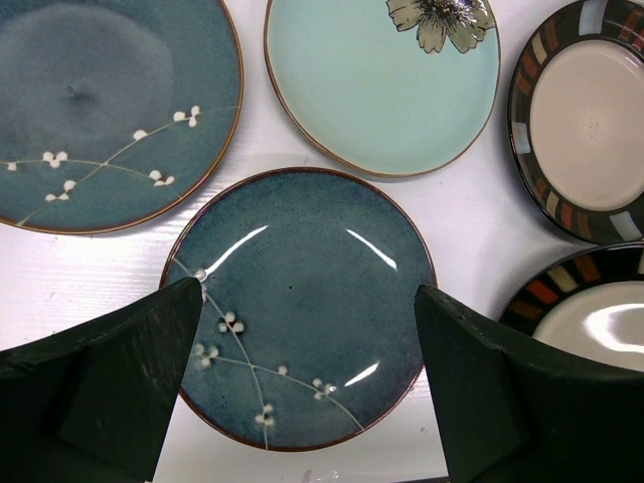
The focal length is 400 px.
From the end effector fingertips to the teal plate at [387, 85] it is 0.233 metres.
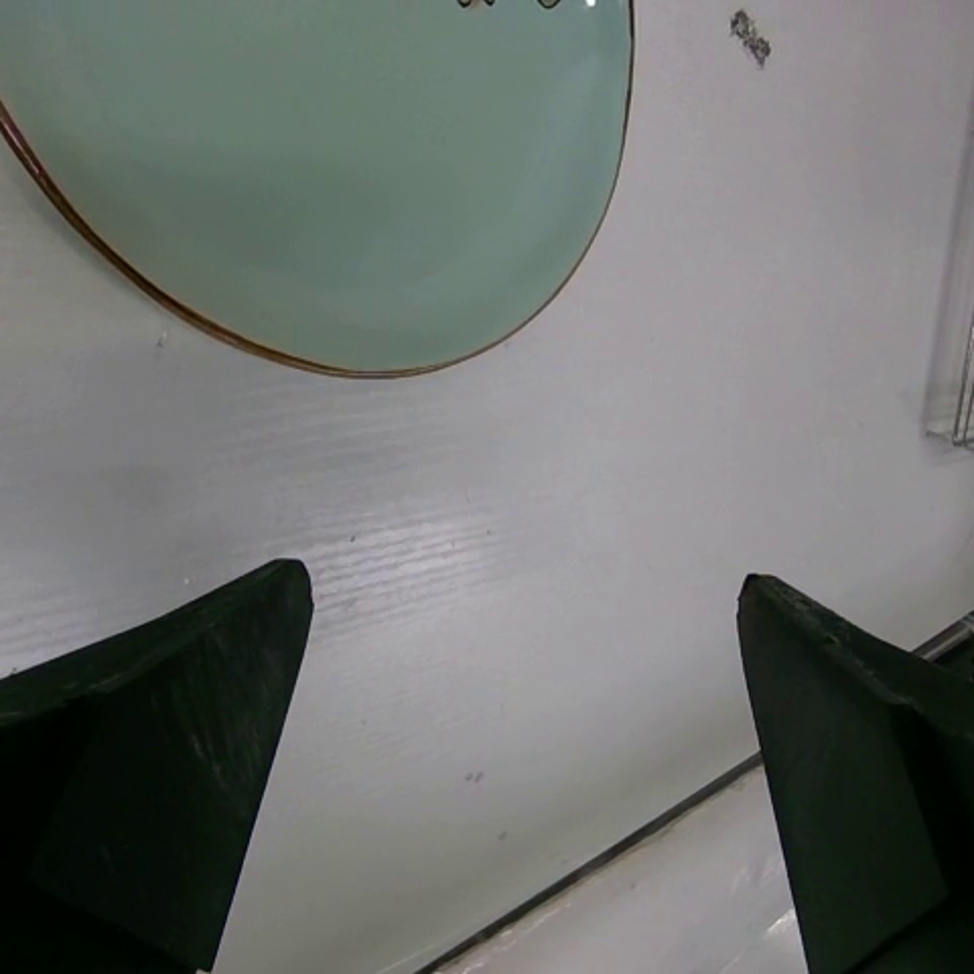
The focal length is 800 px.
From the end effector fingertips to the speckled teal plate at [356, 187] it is 0.151 metres.
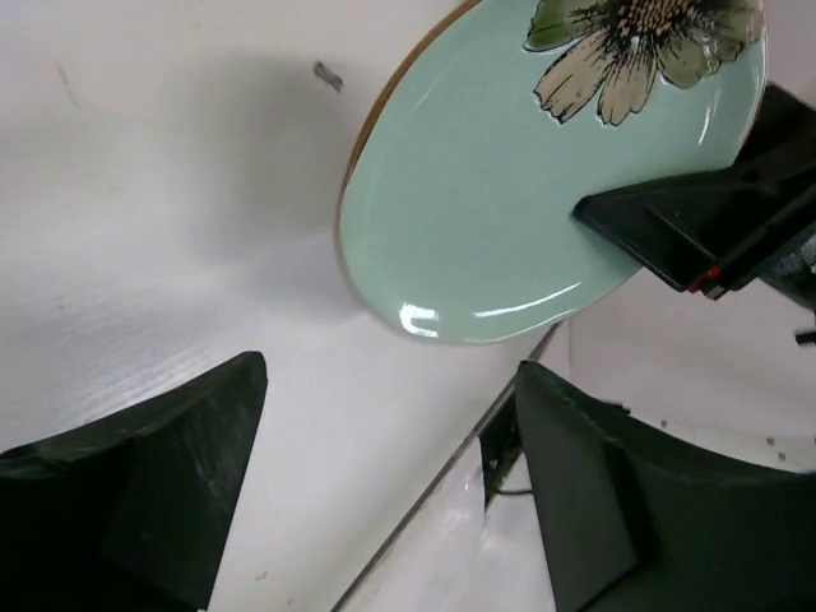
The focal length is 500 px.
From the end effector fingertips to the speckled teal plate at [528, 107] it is 0.119 metres.
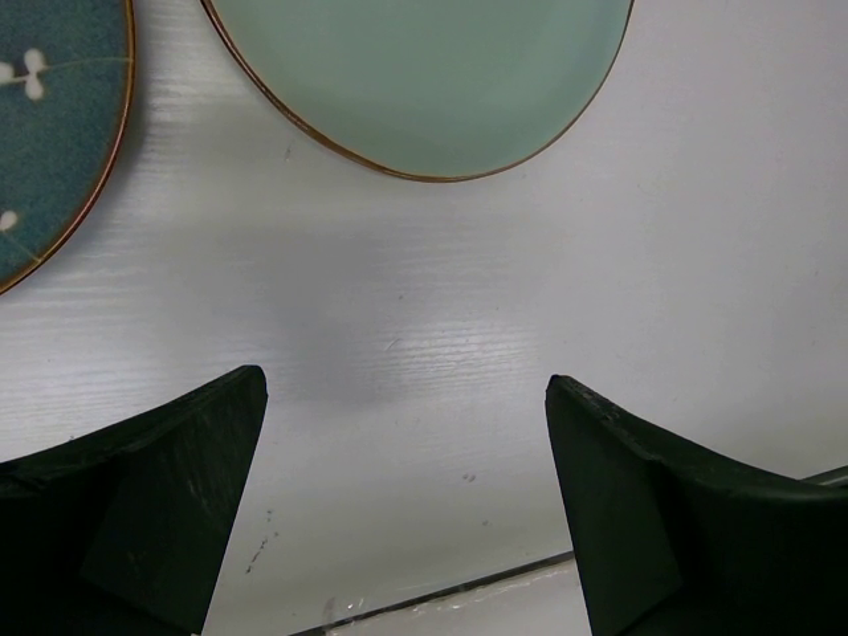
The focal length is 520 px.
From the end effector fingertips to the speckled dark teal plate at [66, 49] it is 0.155 metres.
